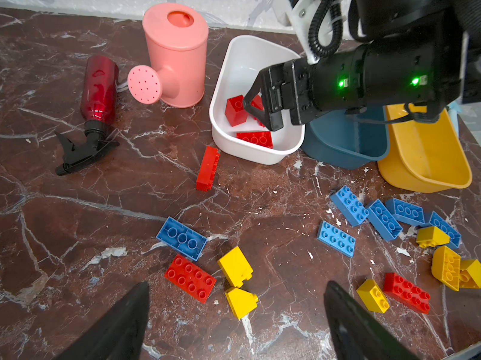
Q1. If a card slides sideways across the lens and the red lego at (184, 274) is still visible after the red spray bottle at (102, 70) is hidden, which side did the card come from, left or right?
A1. left

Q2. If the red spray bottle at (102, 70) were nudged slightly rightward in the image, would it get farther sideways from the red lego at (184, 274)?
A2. no

